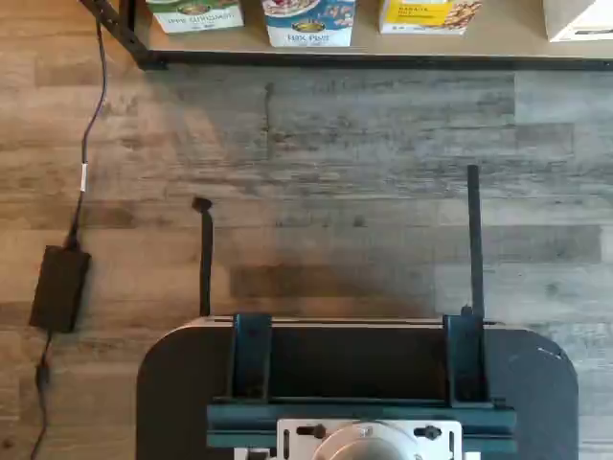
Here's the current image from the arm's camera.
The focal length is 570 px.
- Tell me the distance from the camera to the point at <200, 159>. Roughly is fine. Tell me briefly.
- Around 100 centimetres.
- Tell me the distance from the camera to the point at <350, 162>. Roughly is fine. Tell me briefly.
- Around 99 centimetres.
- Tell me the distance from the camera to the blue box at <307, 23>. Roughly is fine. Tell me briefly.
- Around 83 centimetres.
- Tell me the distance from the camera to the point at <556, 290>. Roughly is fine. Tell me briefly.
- Around 98 centimetres.
